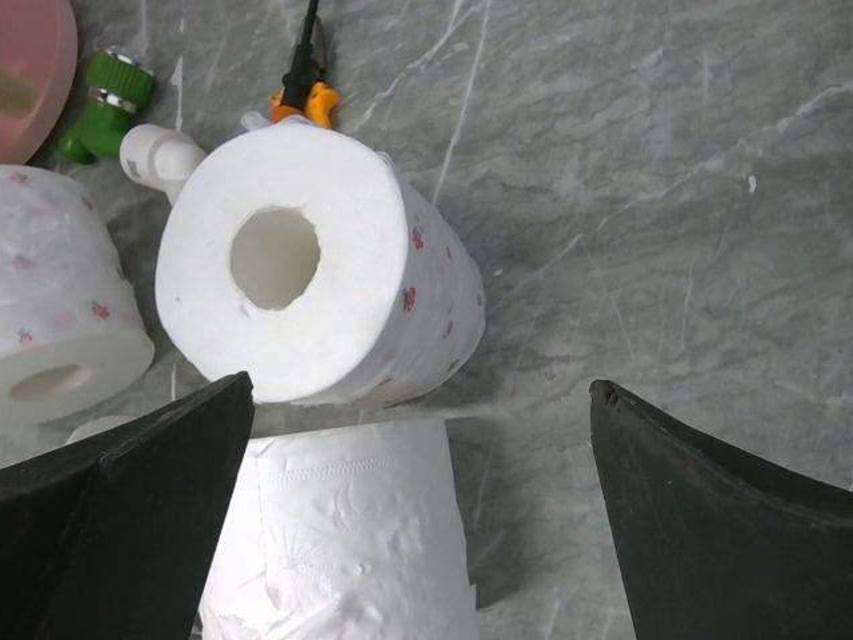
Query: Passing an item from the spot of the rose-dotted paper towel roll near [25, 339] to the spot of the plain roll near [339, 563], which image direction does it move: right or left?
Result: right
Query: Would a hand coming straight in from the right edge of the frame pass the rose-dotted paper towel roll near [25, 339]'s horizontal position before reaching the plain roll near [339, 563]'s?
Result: no
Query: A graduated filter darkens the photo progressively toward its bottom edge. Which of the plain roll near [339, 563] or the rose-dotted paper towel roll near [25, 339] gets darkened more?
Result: the plain roll
